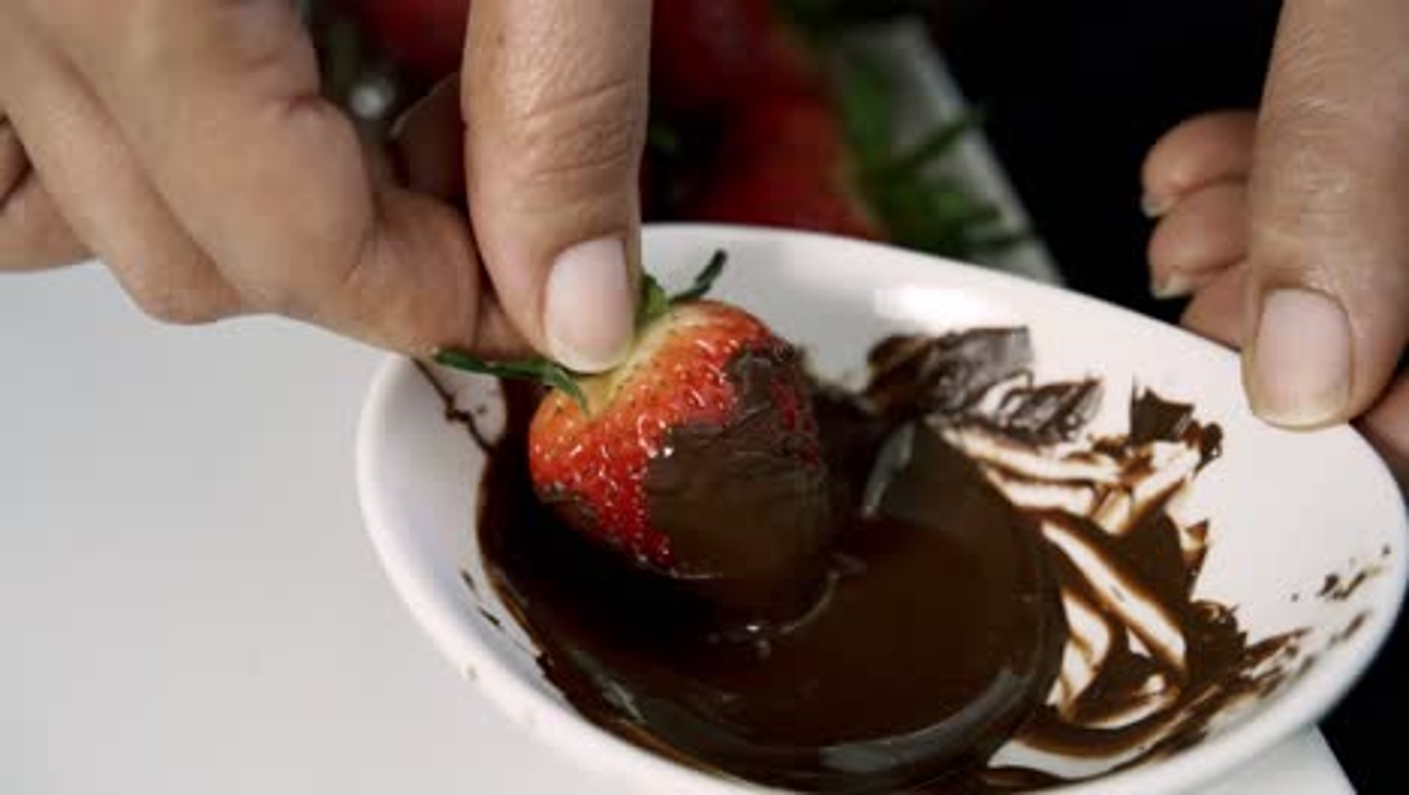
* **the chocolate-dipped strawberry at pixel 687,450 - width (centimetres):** 3
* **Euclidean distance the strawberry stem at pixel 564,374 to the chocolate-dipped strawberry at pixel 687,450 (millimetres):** 17
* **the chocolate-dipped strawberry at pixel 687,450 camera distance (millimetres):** 314
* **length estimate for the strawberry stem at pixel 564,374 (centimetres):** 4
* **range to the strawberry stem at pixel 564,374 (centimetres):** 32
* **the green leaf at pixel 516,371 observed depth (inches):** 13
